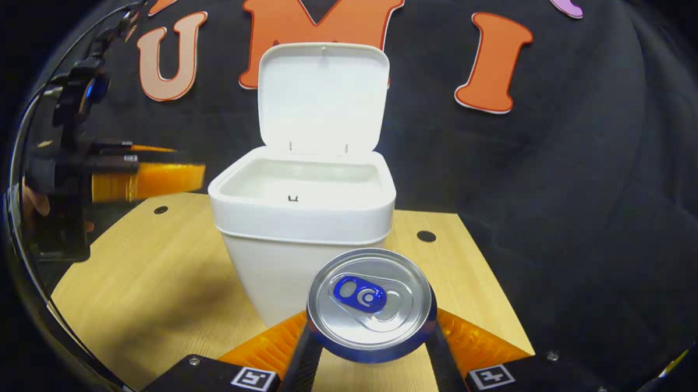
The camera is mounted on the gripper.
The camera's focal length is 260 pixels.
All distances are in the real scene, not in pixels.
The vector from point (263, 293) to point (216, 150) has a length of 51 centimetres.
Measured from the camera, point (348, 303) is 11 centimetres away.
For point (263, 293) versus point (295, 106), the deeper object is point (295, 106).
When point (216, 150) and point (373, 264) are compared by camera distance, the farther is point (216, 150).
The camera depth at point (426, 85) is 47 centimetres.
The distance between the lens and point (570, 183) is 47 centimetres.
